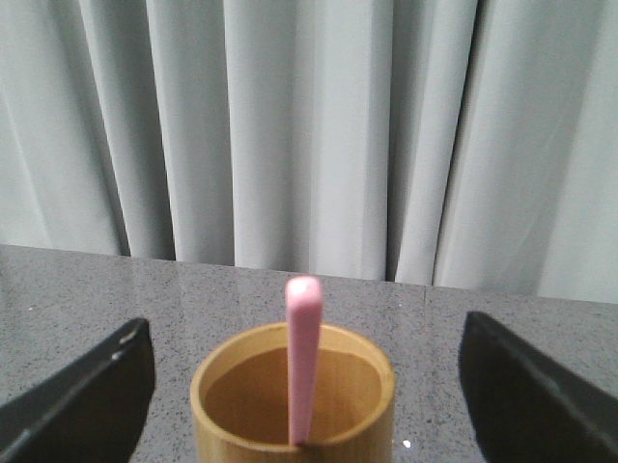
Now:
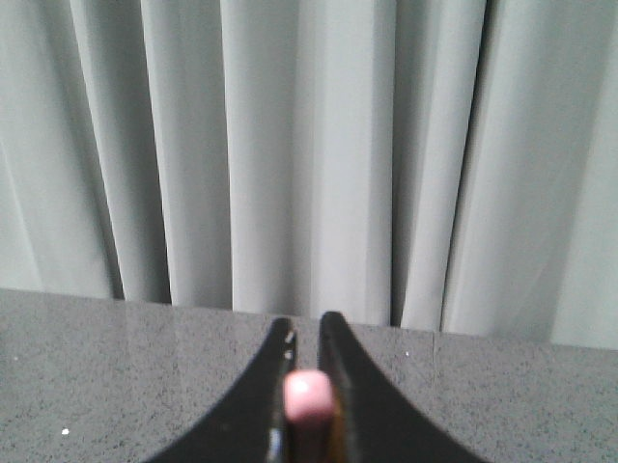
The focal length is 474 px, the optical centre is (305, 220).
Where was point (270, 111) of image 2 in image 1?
[270, 71]
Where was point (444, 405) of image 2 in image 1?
[433, 350]
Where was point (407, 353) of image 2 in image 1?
[400, 304]
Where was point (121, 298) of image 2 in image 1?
[127, 255]
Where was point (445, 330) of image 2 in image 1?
[437, 284]
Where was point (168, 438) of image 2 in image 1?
[177, 378]
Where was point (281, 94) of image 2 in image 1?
[281, 54]
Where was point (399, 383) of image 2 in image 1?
[391, 331]
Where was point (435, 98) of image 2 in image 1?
[432, 59]
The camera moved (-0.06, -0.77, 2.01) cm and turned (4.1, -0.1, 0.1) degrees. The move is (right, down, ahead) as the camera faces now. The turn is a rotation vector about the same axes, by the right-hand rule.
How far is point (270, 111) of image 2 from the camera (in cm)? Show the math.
Same point in image 1: (270, 71)
Lens distortion: small
With the camera's turn undone = (270, 71) rotated by (-4.1, 0.1, -0.1) degrees = (271, 108)
Disparity in y = 108 - 111 = -3 px, too small to triangulate
Estimated depth ~ 51.2 cm
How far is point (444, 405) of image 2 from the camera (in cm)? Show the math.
Same point in image 1: (433, 350)
Lens distortion: small
With the camera's turn undone = (433, 350) rotated by (-4.1, 0.1, -0.1) degrees = (437, 387)
Disparity in y = 387 - 405 = -18 px
Pixels from centre = 387 - 220 = 167 px
Depth = (focal length * move down - pixels from centre * move ahead) / disparity = (474 * (-0.77) - 167 * 2.01) / (-18) = (-364.98 - 335.67) / (-18) = -700.65 / (-18) = 38.9 cm
